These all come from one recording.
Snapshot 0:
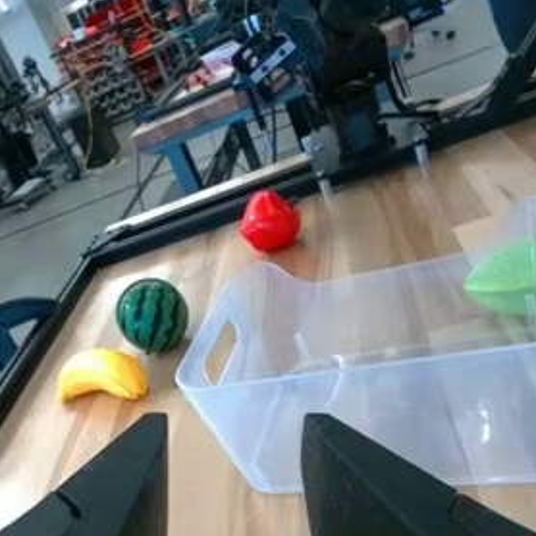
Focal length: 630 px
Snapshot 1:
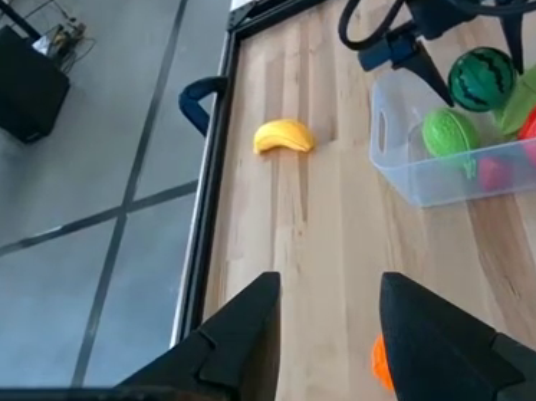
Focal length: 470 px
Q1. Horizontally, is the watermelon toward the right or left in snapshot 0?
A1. left

